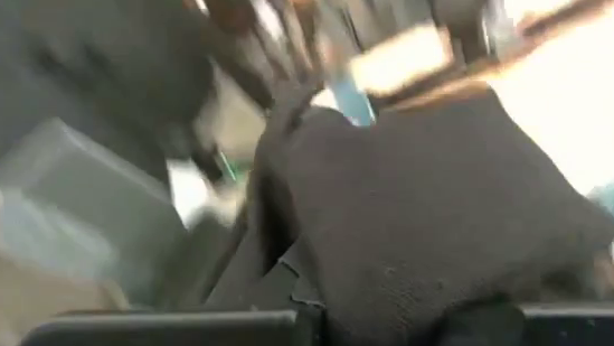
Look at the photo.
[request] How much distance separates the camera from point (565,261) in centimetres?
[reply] 6
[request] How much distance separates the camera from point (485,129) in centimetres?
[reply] 8
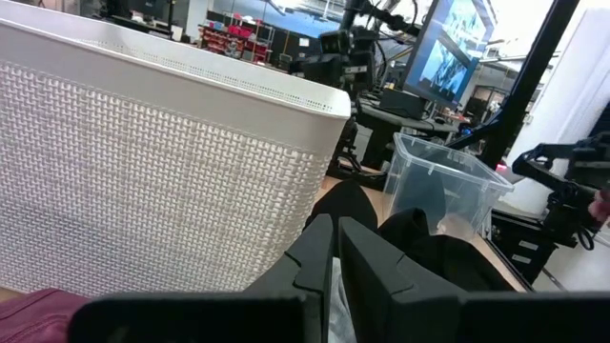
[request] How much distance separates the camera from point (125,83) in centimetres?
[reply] 17
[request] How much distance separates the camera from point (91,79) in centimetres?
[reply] 17
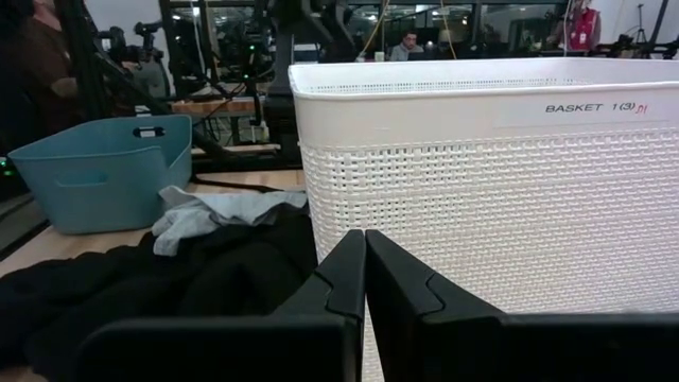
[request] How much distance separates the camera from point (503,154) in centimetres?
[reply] 17
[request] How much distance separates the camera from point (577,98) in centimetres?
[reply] 16
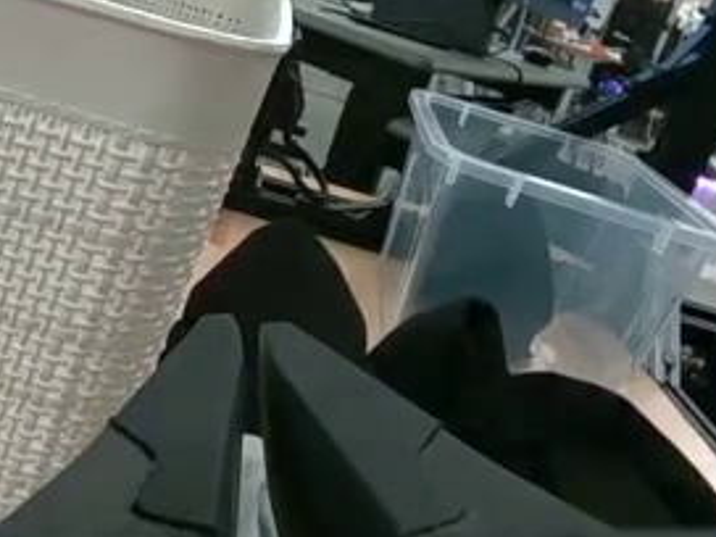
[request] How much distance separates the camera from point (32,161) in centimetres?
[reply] 17
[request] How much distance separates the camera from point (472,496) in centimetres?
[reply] 7
